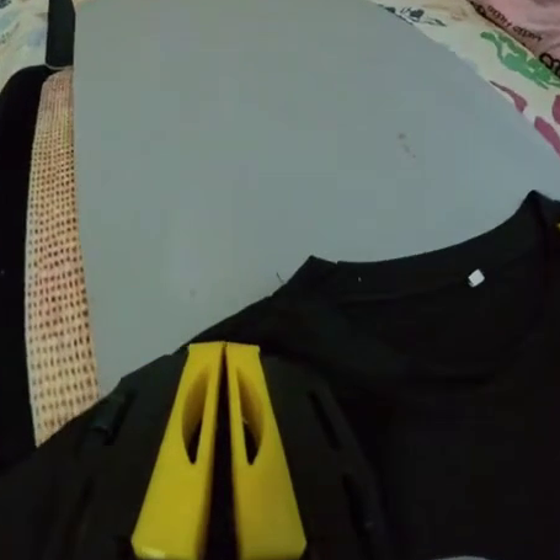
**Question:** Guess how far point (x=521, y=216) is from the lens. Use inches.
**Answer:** It's about 11.8 inches away.

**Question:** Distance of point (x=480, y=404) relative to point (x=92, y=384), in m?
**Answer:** Best guess: 0.272 metres.

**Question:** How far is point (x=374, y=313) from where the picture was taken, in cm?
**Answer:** 23.8 centimetres.

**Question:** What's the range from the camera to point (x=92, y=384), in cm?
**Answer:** About 21.3 centimetres from the camera.

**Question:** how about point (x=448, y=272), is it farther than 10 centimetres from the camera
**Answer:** yes

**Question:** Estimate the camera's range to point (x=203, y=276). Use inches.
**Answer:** The camera is 10.1 inches from point (x=203, y=276).

